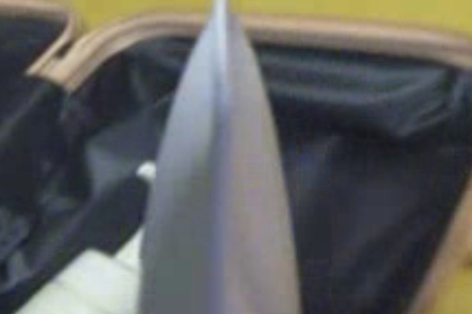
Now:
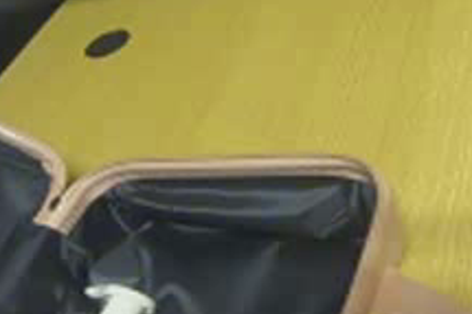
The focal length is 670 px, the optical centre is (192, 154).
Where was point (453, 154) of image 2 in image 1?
out of view
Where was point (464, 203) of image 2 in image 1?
out of view
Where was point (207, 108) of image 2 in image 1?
out of view
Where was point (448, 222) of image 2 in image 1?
out of view
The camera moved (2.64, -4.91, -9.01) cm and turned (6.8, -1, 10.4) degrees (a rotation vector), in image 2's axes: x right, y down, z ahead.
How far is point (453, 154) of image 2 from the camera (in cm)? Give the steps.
In image 1: out of view, so can't triangulate
Depth ≈ 42.2 cm
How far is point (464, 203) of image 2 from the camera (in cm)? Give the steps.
In image 1: out of view, so can't triangulate
Depth ≈ 39.2 cm
